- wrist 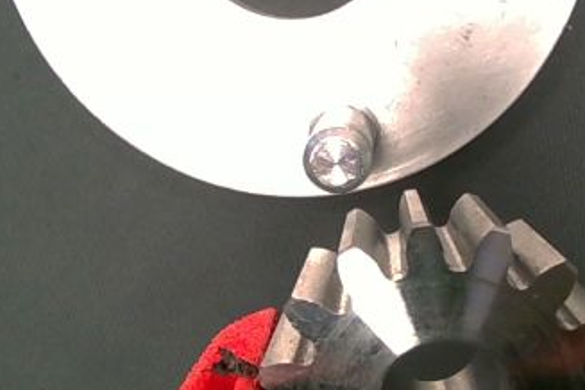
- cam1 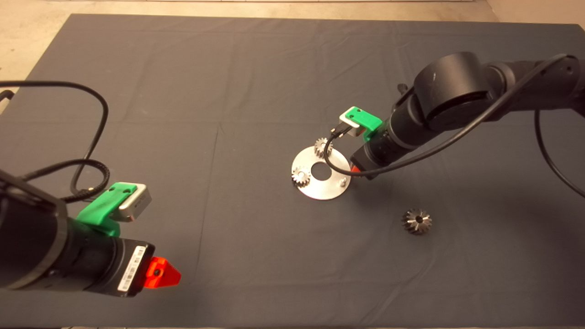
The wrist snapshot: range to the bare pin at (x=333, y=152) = 0.145 meters.
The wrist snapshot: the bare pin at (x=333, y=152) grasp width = 0.014 meters.
